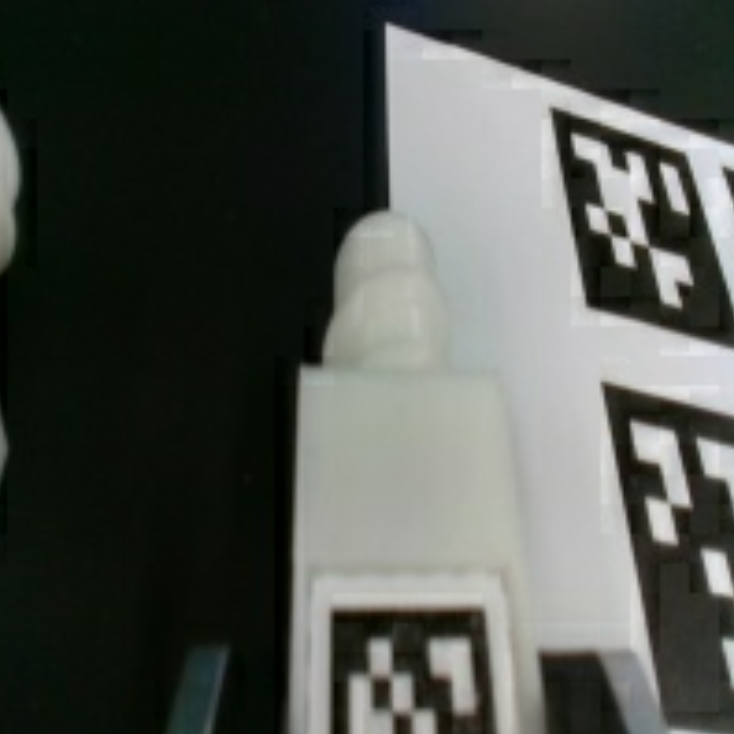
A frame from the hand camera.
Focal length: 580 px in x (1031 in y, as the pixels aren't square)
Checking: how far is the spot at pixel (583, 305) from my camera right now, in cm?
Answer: About 15.4 cm.
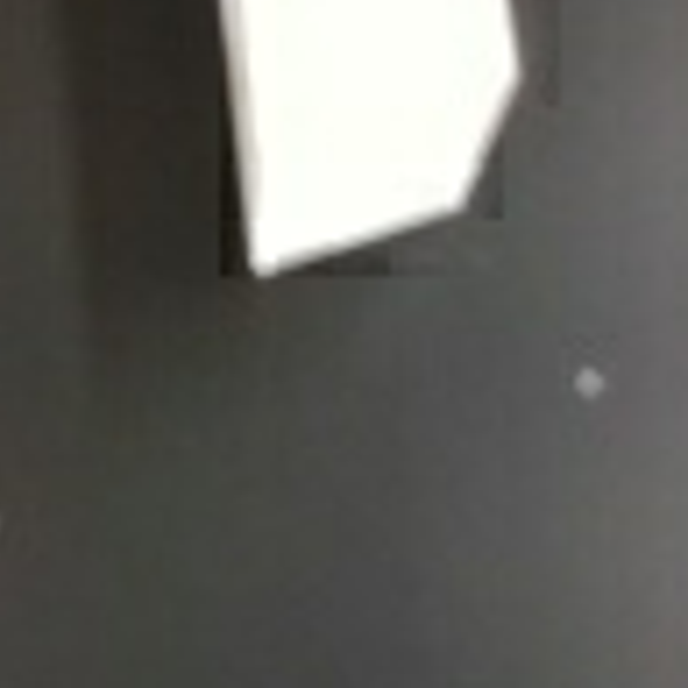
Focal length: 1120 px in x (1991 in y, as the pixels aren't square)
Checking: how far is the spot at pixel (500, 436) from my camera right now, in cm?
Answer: About 16.1 cm.
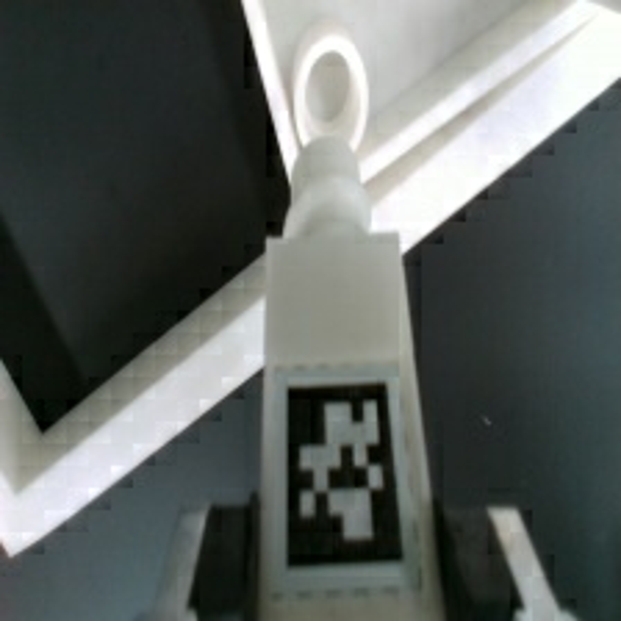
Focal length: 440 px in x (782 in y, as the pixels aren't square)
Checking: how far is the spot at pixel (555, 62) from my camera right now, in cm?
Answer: About 19.7 cm.
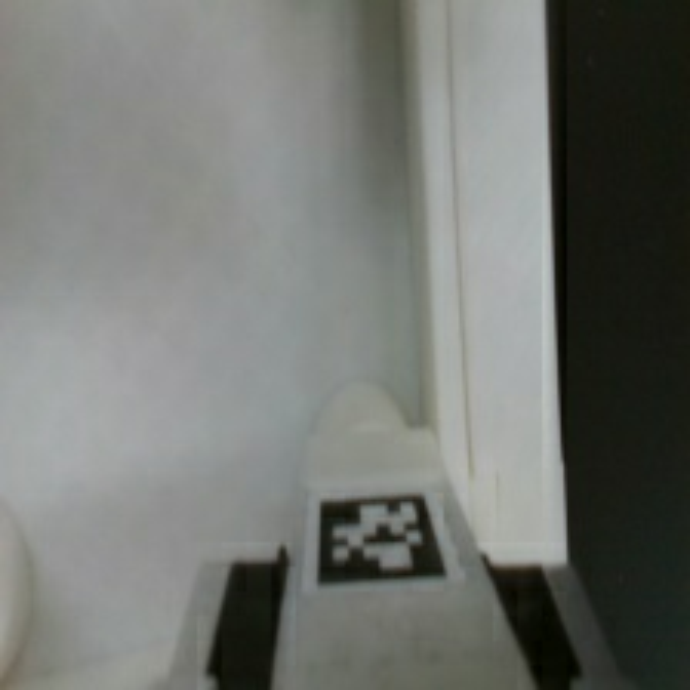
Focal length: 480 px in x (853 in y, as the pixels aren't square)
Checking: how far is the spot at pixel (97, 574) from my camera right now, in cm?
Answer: About 15.4 cm.
